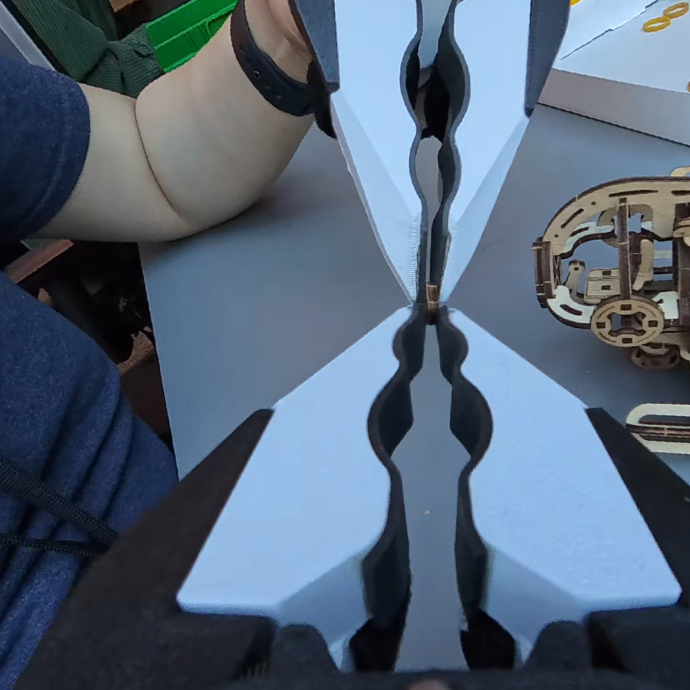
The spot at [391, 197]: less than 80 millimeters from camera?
Nope

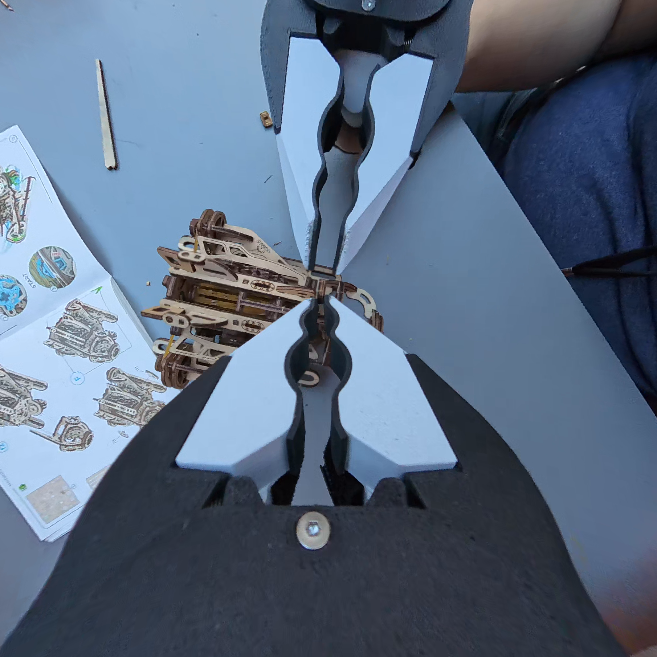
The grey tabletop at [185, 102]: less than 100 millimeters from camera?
Nope

